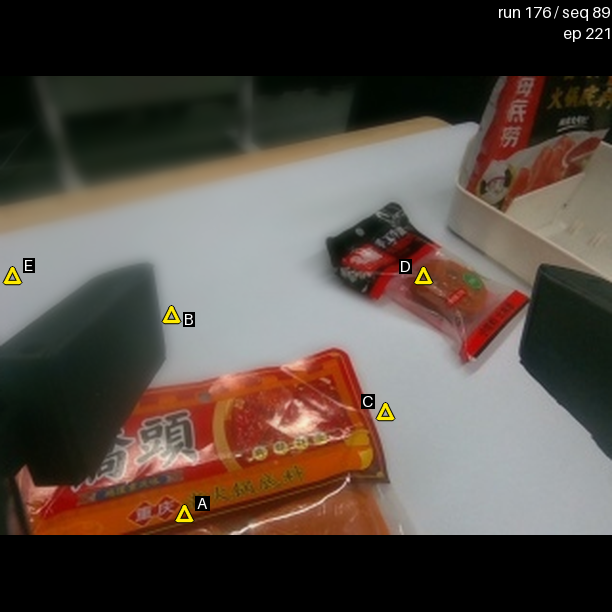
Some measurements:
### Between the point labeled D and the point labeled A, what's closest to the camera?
The point labeled A sits closer.

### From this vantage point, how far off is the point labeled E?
It's roughly 31.1 cm from the lens.

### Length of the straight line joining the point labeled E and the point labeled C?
approx 28.6 cm

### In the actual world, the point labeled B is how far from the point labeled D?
About 19.4 cm, straight-line.

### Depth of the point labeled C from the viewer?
I'd estimate 26.1 cm.

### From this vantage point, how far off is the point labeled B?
It's about 30.1 cm away.

